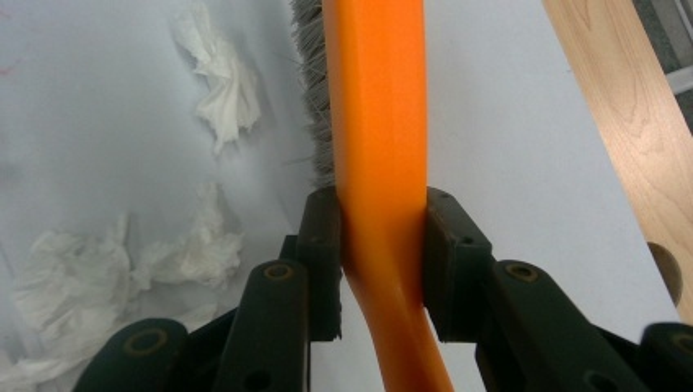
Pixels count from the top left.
1. Give the depth of point <118, 128> relative to the camera. Give it in cm. No need to be exact.
It's 15cm away.
2. delta depth point <432, 46> vs the handle @ <376, 123>, in cm? No need to be exact.
Just about 11cm.
3. Need depth of point <621, 120> from the camera. Give it in cm. No need to be exact.
The camera is 24cm from point <621, 120>.
